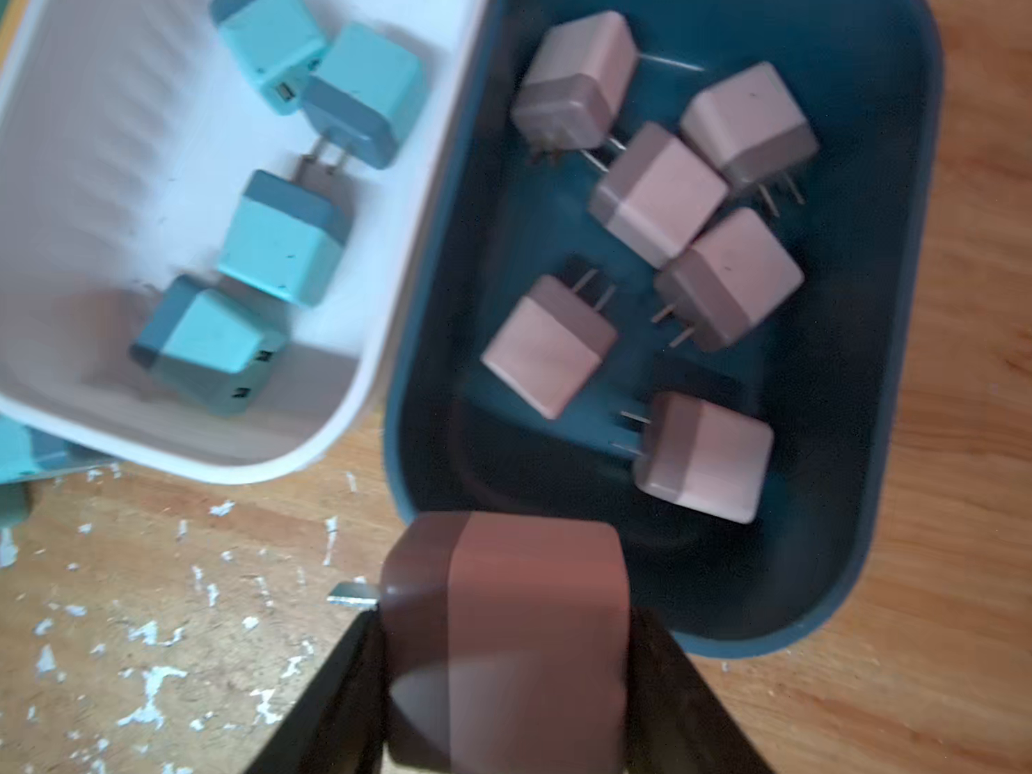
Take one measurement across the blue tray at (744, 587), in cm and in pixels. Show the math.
True span ≈ 16.5 cm
Opposite edges: (426, 246), (906, 326)
Span in the image = √((906 − 426)² + (326 − 246)²) = 487 px
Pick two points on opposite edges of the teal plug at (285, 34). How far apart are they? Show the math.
True span ≈ 3.8 cm
Opposite edges: (239, 64), (312, 17)
Span in the image = √((312 − 239)² + (64 − 17)²) = 87 px
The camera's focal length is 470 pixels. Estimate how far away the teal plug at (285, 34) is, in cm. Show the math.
Depth = focal length × true span / span in the image = 470 × 3.8 / 87 = 20.5 cm
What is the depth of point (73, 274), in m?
0.205
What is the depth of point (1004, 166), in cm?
22.9
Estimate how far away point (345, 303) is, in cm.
22.6
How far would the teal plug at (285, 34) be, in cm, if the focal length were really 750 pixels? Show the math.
Depth = focal length × true span / span in the image = 750 × 3.8 / 87 = 32.8 cm
